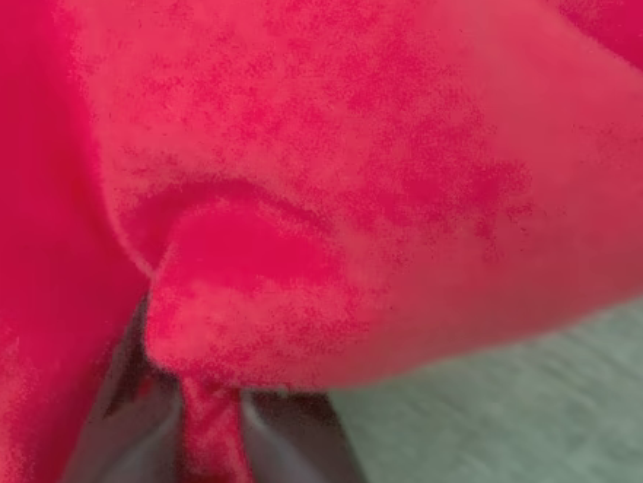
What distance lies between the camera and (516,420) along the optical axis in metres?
0.094

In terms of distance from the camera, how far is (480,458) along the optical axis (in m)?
0.094

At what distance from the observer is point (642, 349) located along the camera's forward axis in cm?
9.2

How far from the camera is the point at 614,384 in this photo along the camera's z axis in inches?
3.63

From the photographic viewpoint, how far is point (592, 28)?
0.092 meters

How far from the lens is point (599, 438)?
0.093 meters
